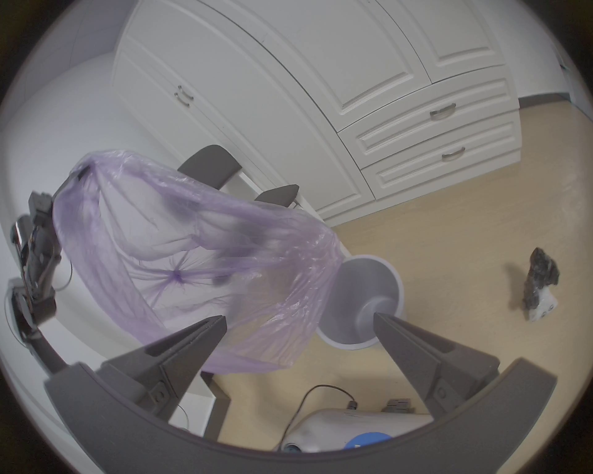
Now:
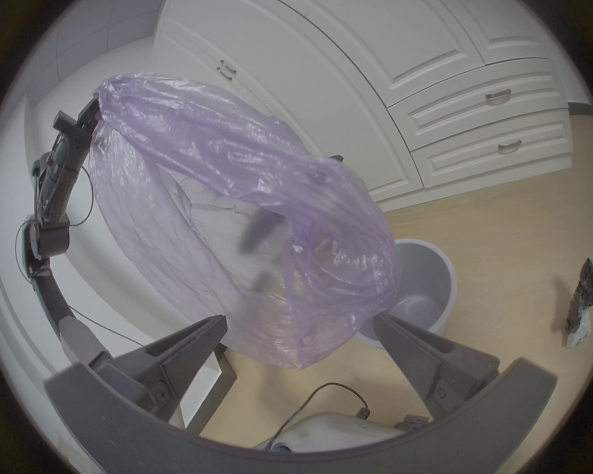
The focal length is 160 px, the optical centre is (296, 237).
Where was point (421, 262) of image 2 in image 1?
[374, 272]
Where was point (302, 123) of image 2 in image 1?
[259, 149]
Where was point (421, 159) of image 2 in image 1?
[370, 175]
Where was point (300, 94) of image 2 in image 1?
[256, 122]
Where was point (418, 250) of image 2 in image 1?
[370, 263]
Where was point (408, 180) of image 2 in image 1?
[360, 194]
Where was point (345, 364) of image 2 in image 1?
[327, 367]
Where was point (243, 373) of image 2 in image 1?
[235, 394]
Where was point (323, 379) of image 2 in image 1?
[310, 383]
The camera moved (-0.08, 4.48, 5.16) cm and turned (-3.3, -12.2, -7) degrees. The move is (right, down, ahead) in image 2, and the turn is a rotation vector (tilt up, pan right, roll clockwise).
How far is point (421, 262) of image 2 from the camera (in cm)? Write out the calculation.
Same point in image 1: (374, 272)
Lens distortion: too large to triangulate
Depth: about 29.8 cm
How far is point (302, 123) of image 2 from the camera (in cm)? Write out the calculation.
Same point in image 1: (259, 149)
Lens distortion: too large to triangulate
Depth: about 60.9 cm
